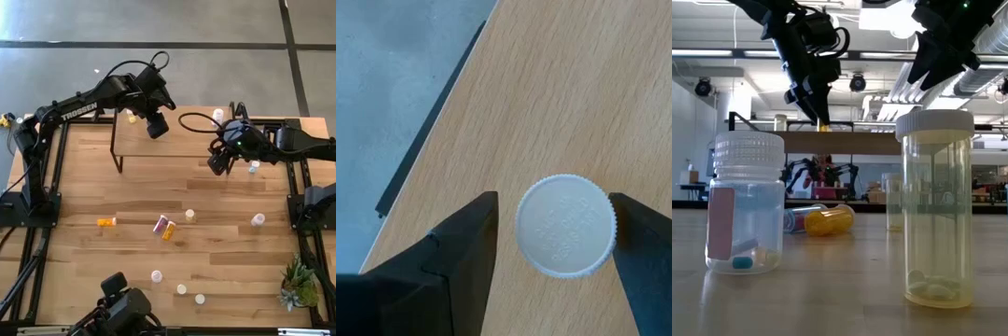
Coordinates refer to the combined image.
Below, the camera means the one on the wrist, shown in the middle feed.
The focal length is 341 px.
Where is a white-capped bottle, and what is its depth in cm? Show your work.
Pixel: (565, 225)
Opposite edges: (565, 174), (565, 277)
Size in the image = 277 - 174 = 103 px
True size ≈ 2.4 cm
Depth = focal length × true size / size in the image = 341 × 2.4 / 103 = 7.9 cm
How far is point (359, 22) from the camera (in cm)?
104.7
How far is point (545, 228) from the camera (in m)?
0.082
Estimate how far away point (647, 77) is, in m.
0.152
